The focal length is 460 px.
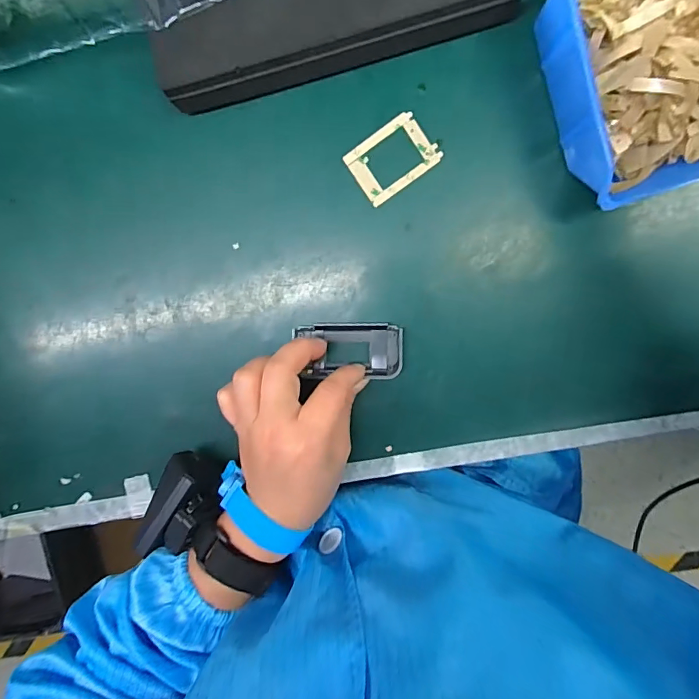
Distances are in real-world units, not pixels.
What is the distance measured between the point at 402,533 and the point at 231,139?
0.29 metres

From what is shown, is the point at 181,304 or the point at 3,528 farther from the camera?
the point at 3,528

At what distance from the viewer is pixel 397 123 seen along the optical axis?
30.4cm

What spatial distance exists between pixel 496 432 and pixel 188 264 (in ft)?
0.82

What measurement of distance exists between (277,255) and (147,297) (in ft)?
0.33

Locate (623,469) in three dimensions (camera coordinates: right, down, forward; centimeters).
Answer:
(63.7, 27.8, 107.3)

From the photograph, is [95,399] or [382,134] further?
[95,399]

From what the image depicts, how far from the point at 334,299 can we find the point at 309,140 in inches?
4.26

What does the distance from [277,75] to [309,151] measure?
1.88 inches

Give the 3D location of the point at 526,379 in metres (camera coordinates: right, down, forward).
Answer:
(0.125, 0.022, 0.327)

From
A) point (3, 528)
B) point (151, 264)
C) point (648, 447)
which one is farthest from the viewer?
point (648, 447)

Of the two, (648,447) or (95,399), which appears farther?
(648,447)

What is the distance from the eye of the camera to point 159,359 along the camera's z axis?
342mm

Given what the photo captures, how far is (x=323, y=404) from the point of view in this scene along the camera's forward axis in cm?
28.2

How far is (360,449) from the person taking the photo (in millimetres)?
334

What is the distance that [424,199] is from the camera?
31.2 cm

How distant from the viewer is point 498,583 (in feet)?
0.79

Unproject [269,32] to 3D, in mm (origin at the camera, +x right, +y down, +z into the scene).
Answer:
(-48, -190, 278)

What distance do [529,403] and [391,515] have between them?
0.409ft

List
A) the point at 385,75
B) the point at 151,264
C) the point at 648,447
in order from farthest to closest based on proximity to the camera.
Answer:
the point at 648,447 > the point at 151,264 > the point at 385,75

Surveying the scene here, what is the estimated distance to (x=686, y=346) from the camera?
1.009ft

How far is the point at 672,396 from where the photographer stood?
1.017ft

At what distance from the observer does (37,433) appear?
1.191 feet
